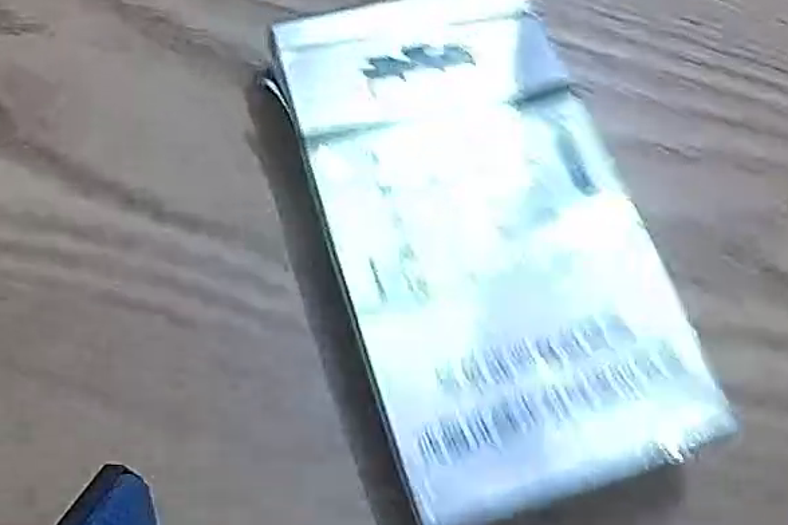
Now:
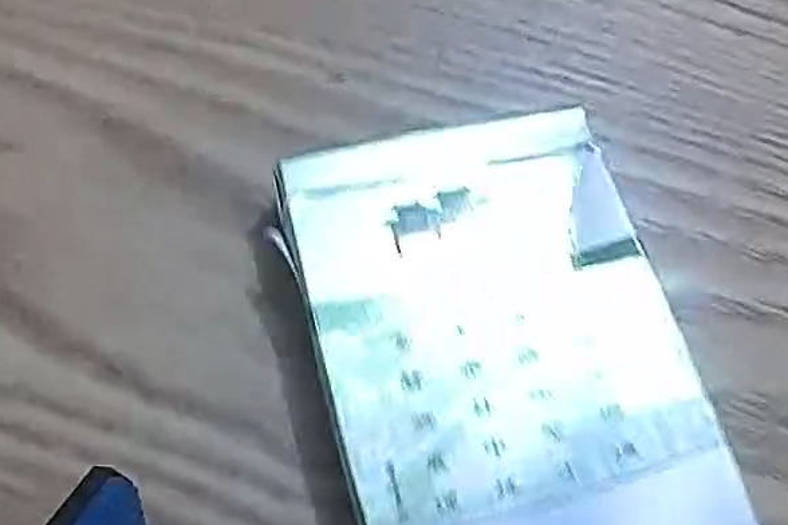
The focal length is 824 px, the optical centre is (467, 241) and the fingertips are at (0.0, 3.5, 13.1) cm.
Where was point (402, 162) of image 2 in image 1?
[373, 24]
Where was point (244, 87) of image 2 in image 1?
out of view
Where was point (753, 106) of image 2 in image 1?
out of view
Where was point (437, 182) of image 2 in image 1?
[403, 40]
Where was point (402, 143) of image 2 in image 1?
[373, 9]
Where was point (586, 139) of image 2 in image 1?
[527, 9]
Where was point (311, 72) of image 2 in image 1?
out of view
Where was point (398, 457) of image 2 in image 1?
[379, 249]
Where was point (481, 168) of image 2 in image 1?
[442, 27]
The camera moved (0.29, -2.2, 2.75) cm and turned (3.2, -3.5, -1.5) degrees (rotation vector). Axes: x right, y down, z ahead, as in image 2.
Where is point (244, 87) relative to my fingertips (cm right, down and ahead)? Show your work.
In image 1: out of view, so can't triangulate
Depth by eye ≈ 15.7 cm
Right of the camera ≈ -4.4 cm
Down from the camera ≈ -3.0 cm
From the fingertips = (right, down, depth) − fingertips = (-4.4, -3.0, 15.7) − (0.0, 3.5, 13.1) = (-4.4, -6.5, 2.6) cm
Between the fingers? no
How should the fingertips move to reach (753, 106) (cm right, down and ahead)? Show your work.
In image 1: out of view, so can't triangulate
Depth by eye ≈ 17.7 cm
Right of the camera ≈ 6.5 cm
Down from the camera ≈ -3.0 cm
From the fingertips = (right, down, depth) − fingertips = (6.5, -3.0, 17.7) − (0.0, 3.5, 13.1) = (6.5, -6.5, 4.6) cm
Between the fingers? no
